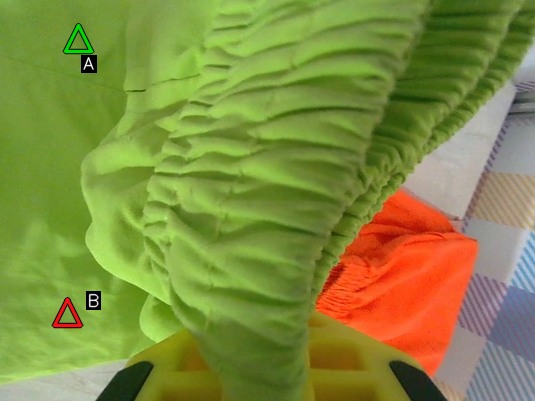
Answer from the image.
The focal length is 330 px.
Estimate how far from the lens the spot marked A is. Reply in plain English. Looking through the camera, the spot marked A is about 0.241 m away.
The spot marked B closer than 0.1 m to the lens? no
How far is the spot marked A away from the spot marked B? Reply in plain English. The real-world distance between the spot marked A and the spot marked B is approximately 0.209 m.
